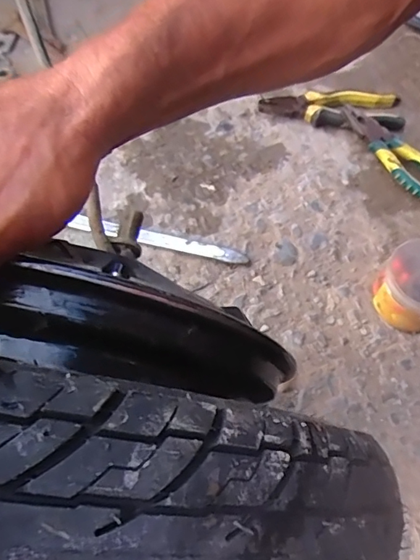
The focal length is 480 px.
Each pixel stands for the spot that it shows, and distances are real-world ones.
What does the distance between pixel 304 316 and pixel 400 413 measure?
0.471ft

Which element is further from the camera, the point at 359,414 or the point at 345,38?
the point at 359,414

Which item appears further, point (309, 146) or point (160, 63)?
point (309, 146)

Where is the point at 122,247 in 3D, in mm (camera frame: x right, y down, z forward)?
(-62, -23, 344)

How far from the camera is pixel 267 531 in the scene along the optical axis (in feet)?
0.435

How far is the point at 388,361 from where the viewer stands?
0.506 m

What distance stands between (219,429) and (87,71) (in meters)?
0.157

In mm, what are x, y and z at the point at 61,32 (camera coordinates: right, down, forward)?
(-226, -379, 745)

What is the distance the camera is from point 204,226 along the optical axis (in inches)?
22.83

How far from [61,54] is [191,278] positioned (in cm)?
41.0

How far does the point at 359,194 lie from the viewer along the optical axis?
0.594m

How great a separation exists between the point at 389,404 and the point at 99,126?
414mm

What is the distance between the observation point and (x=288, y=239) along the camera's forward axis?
22.59 inches

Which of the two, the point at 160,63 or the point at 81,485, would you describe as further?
the point at 160,63

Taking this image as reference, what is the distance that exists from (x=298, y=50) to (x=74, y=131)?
0.468ft

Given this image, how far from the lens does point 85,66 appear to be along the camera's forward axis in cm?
20.6

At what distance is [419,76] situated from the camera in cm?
67.3

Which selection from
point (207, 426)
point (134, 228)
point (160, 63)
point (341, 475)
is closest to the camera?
point (207, 426)

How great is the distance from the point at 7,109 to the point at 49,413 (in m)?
0.129

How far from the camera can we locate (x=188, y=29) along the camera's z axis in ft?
0.728

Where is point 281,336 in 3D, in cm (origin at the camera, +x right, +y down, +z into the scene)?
(8.1, 6.3, 52.7)

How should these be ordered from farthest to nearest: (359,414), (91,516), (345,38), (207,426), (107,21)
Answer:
(107,21), (359,414), (345,38), (207,426), (91,516)

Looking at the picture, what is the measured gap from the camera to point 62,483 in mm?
115
